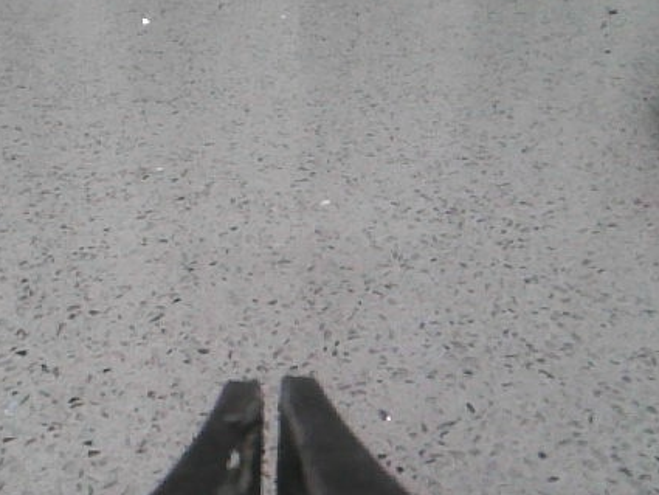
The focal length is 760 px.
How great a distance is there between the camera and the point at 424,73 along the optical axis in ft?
1.172

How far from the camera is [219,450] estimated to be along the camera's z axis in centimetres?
9.3

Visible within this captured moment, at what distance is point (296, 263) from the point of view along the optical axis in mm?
229

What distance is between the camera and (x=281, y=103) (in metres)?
0.326

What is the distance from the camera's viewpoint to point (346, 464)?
0.087 metres

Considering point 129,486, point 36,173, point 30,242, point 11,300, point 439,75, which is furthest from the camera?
point 439,75

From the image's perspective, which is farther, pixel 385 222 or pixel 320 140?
pixel 320 140

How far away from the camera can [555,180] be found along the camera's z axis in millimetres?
275

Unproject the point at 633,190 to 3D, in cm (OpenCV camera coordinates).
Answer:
(10.3, -1.9, 27.1)

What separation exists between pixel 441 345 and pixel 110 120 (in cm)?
17.6

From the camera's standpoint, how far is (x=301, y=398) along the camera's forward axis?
10.8 centimetres

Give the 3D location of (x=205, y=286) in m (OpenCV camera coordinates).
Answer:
(-0.036, 0.011, 0.217)

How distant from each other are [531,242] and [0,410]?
0.524 ft

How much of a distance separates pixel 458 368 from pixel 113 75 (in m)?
0.228

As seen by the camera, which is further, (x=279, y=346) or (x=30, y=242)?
(x=30, y=242)

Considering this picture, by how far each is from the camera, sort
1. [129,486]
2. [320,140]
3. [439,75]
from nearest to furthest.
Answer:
[129,486]
[320,140]
[439,75]

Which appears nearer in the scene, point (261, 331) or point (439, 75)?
point (261, 331)

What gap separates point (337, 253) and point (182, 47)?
193mm

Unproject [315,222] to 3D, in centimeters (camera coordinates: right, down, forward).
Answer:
(-0.5, -0.8, 24.8)

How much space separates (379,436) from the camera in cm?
17.5

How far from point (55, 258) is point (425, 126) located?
15.6cm

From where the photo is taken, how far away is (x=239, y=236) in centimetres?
24.0

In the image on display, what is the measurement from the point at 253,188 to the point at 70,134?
0.279ft
